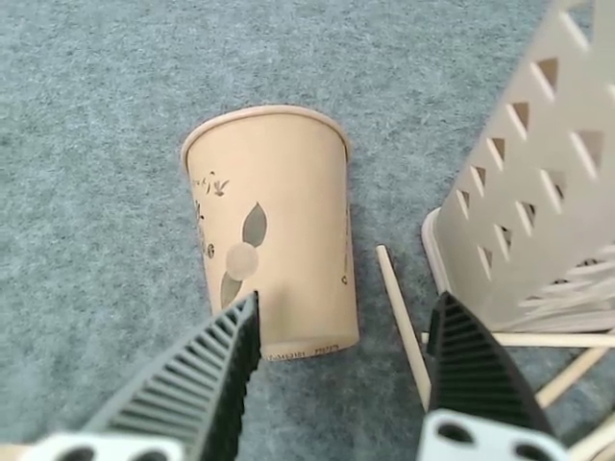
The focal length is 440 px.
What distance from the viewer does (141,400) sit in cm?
8.8

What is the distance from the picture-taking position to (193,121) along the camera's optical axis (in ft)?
0.798

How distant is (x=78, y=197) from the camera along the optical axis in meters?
0.225

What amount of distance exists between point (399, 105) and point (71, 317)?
20.3cm

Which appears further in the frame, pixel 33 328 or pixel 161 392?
pixel 33 328

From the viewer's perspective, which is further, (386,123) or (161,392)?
(386,123)

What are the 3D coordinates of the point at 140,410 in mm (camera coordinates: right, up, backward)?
(-31, -36, -86)

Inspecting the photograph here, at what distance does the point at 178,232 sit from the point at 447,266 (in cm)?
13.1

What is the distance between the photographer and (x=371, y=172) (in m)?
0.235

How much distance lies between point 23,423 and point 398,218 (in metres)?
0.196

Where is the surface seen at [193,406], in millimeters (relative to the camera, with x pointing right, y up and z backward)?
(-21, -36, -89)

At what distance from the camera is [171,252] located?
0.218 meters

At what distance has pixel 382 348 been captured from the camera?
20.3cm

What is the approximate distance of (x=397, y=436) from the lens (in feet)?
0.624

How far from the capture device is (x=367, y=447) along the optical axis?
0.618ft

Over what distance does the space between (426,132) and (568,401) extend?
5.84 inches

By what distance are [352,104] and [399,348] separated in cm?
13.5

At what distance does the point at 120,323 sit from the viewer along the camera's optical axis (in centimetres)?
20.4

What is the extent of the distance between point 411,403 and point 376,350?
2.8 centimetres

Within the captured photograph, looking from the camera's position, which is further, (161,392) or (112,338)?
(112,338)

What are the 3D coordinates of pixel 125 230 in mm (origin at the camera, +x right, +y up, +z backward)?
(-86, -1, -219)
